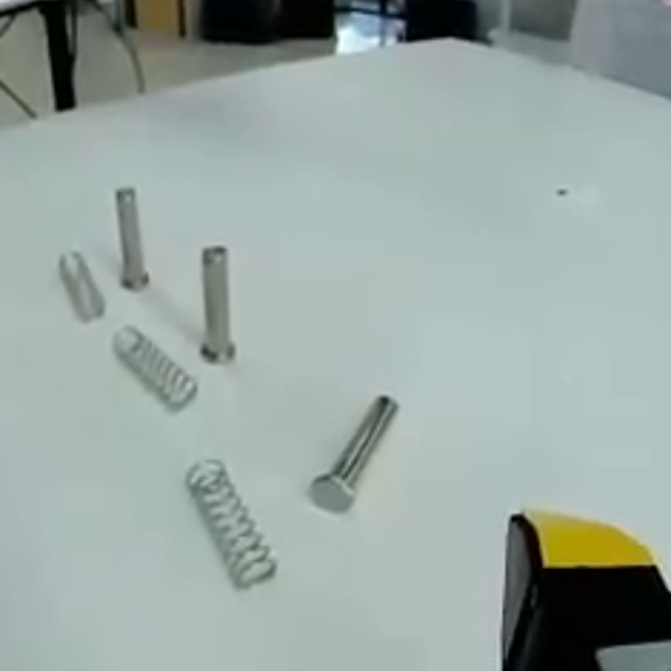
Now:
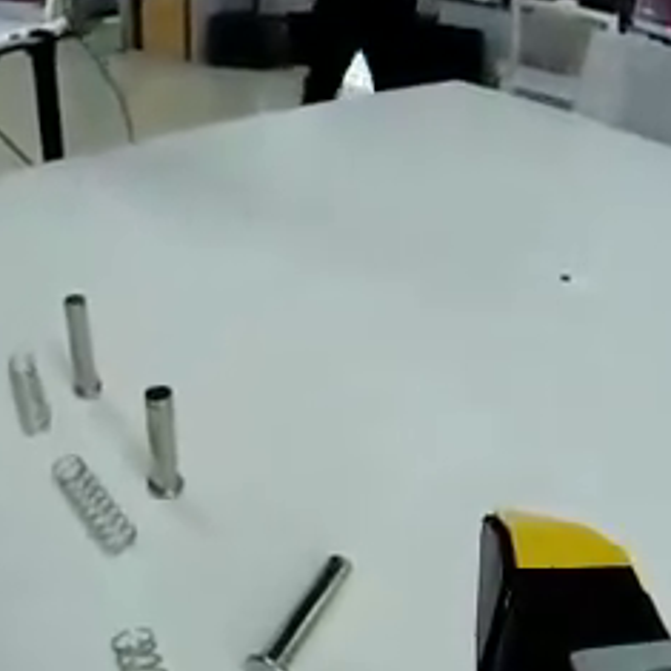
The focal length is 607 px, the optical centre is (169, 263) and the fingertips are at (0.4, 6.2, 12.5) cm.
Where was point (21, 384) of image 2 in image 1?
[73, 280]
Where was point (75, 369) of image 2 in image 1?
[124, 264]
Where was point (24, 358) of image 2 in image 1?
[74, 259]
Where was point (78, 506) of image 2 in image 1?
[138, 373]
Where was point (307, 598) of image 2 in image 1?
[362, 430]
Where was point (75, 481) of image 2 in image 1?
[134, 351]
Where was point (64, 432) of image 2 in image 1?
[118, 315]
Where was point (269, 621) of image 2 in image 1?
[330, 451]
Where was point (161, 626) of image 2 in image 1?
[229, 461]
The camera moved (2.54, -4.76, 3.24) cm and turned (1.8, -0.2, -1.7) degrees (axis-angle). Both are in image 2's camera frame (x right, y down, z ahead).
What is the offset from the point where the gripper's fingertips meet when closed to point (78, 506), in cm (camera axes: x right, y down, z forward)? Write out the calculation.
Same point in image 1: (138, 373)
Lens distortion: too large to triangulate
Depth: about 25.4 cm
Right of the camera: about -4.1 cm
Down from the camera: about 10.9 cm
From the fingertips = (right, down, depth) - fingertips = (-4.1, 10.9, 25.4) - (0.4, 6.2, 12.5) = (-4.5, 4.7, 12.9) cm
Is that point where the fingertips would close? no
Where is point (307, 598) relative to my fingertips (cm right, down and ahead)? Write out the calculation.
Same point in image 1: (362, 430)
Lens distortion: too large to triangulate
Depth: about 20.2 cm
Right of the camera: about 5.3 cm
Down from the camera: about 12.8 cm
From the fingertips = (right, down, depth) - fingertips = (5.3, 12.8, 20.2) - (0.4, 6.2, 12.5) = (4.9, 6.6, 7.7) cm
Is that point where the fingertips would close? no
